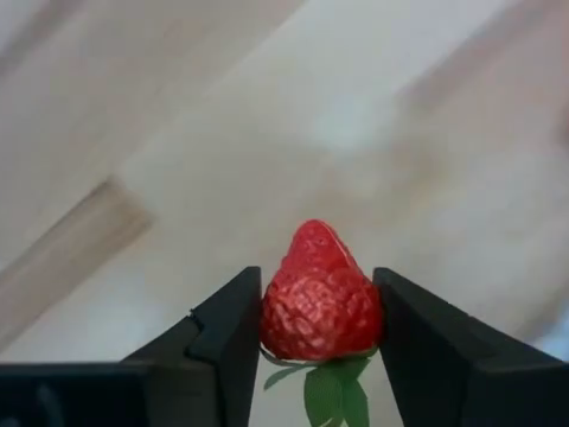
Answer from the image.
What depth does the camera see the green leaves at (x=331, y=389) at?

9.3 cm

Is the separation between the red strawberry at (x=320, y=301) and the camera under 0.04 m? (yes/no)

no

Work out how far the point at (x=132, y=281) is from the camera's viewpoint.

14.7 cm

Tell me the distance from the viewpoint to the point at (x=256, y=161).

14.2 cm

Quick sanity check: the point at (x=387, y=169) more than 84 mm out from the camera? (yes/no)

yes

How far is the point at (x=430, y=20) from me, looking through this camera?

13.7 cm

